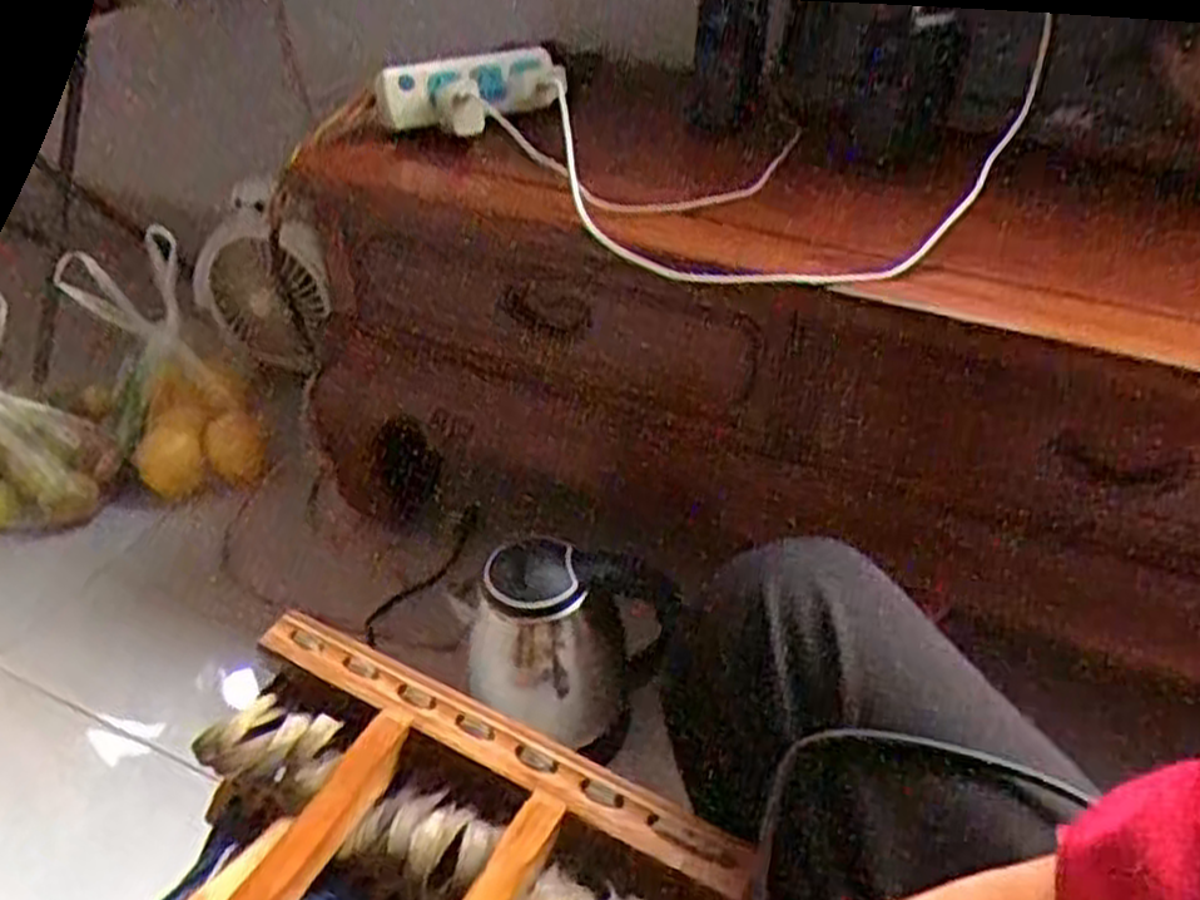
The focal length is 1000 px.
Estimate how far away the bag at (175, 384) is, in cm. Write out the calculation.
Edges: (146, 232), (253, 484)
True size ≈ 32.2 cm
Size in the image = √((253 - 146)² + (484 - 232)²) = 274 px
Distance = focal length · true size / size in the image = 1000 · 32.2 / 274 = 117.5 cm
